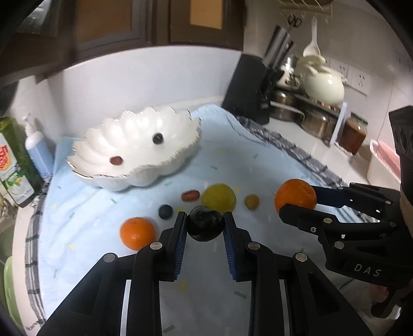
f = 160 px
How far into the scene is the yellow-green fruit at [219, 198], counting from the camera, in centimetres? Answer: The depth is 20.4 centimetres.
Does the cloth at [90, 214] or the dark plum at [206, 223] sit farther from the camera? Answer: the cloth
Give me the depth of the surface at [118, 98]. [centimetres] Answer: Close to 35.1 centimetres.
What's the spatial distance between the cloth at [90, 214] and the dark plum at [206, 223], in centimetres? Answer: 21.9 centimetres
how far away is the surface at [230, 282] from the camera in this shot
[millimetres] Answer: 152 millimetres or so.
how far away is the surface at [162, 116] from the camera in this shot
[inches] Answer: Depth: 15.3 inches.
